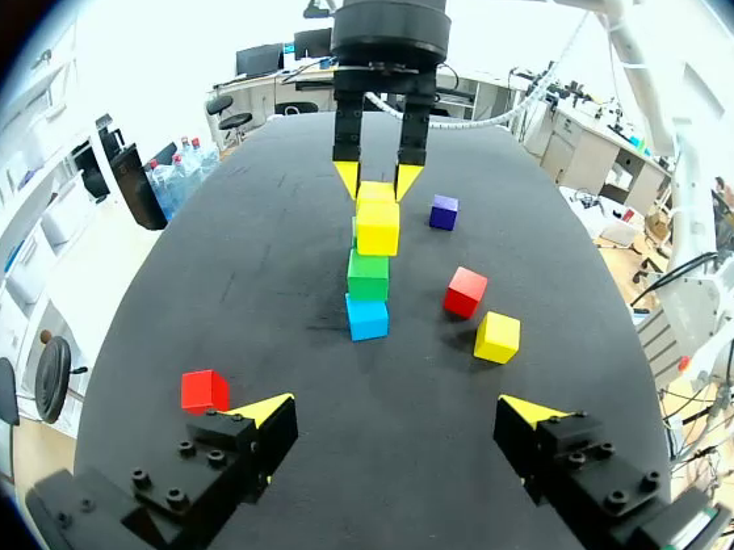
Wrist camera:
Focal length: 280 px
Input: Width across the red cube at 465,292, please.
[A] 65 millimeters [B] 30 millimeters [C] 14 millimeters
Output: [B]
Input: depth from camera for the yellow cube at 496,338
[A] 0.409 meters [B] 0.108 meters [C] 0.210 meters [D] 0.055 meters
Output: [C]
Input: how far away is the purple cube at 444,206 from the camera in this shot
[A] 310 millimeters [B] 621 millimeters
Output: [A]
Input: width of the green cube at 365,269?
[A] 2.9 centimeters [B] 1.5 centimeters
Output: [A]
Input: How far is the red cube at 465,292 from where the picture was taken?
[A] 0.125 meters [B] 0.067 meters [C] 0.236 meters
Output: [C]
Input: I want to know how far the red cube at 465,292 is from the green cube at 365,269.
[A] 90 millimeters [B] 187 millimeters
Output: [A]
